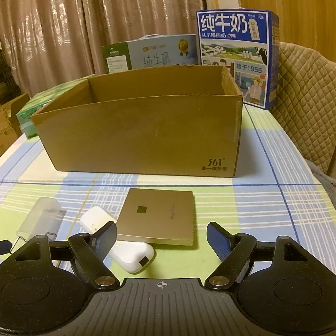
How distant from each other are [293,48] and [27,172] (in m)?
0.830

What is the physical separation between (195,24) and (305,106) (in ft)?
3.376

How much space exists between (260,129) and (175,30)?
113.8 centimetres

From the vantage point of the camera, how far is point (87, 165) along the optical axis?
1.039 ft

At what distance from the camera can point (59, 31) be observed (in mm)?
1083

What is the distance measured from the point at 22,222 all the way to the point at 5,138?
1.088 metres

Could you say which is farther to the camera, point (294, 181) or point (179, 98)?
point (294, 181)

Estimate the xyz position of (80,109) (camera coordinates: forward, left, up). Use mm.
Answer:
(242, 121, 84)

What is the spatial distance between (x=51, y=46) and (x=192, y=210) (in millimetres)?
1747

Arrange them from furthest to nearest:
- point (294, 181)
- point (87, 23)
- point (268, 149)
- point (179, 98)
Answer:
point (87, 23) → point (268, 149) → point (294, 181) → point (179, 98)

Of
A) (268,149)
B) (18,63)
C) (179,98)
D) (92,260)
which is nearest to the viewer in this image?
(92,260)

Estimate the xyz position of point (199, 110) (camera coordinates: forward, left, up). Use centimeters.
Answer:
(22.0, -3.7, 6.8)

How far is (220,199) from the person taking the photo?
0.253m

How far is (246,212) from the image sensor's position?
230 mm

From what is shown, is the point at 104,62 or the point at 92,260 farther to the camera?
the point at 104,62

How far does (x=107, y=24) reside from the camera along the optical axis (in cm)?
107.2

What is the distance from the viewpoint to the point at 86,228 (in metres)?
0.222

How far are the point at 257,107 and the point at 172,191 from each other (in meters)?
0.387

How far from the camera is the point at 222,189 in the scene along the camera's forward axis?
0.874ft

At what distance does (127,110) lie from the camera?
0.234 m

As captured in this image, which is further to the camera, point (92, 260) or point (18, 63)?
point (18, 63)

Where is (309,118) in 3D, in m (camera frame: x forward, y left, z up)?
(0.544, -0.510, 0.186)

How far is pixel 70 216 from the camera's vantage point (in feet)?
0.833
